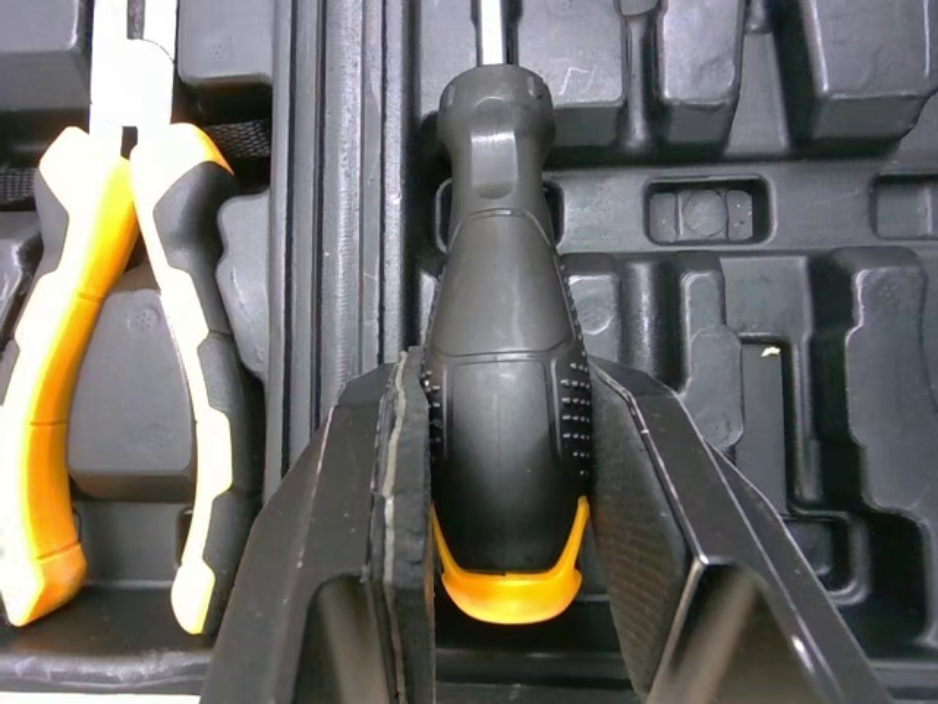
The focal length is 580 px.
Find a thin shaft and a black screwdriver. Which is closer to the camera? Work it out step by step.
Thin shaft: pixel (496, 40), depth ≈ 11.0 cm
Black screwdriver: pixel (506, 370), depth ≈ 7.9 cm
Compare the depths: 7.9 < 11.0
Closer to the camera: black screwdriver
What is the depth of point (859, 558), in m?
0.112
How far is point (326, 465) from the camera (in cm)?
6.4
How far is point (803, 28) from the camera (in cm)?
10.4
